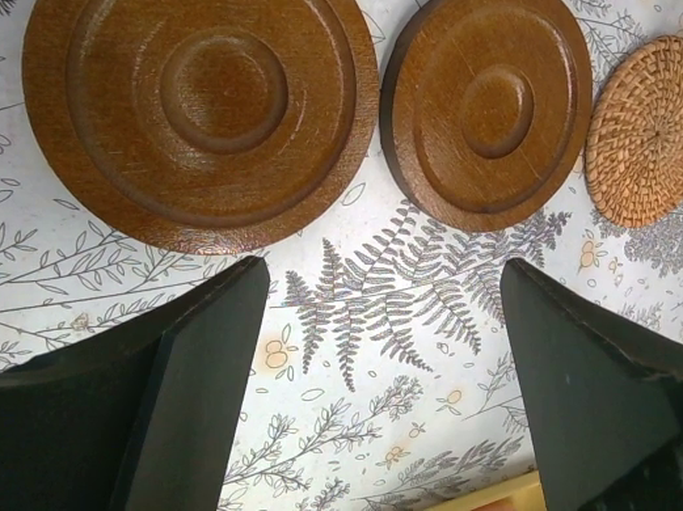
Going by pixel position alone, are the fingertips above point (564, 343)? Yes.
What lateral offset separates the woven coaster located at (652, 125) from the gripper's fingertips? Something like 14.5 cm to the right.
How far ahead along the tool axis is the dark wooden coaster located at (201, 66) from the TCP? Around 5.6 cm forward.
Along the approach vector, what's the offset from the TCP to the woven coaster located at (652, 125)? I'd say 12.9 cm.
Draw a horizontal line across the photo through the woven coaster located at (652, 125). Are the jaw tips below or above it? In the photo, the jaw tips are below the woven coaster located at (652, 125).
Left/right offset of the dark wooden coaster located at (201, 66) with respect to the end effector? Around 5.8 cm to the left.
